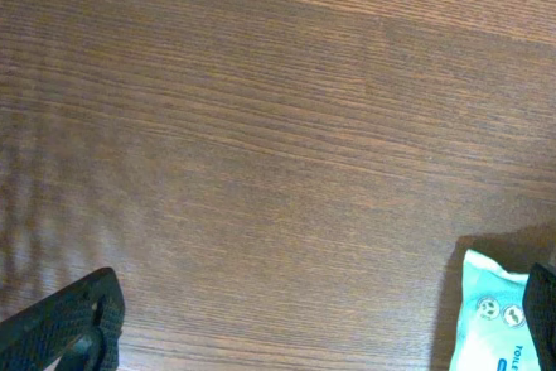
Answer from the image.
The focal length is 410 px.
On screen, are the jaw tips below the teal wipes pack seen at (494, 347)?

No.

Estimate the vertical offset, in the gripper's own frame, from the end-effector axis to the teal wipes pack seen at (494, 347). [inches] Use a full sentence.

In the gripper frame, the vertical correction needed to align with the teal wipes pack seen at (494, 347) is 6.3 in down.

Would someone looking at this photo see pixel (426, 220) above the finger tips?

Yes.

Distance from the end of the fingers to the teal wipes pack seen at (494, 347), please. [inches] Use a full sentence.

Measured at the fingertips, my distance to the teal wipes pack seen at (494, 347) is 8.7 in.

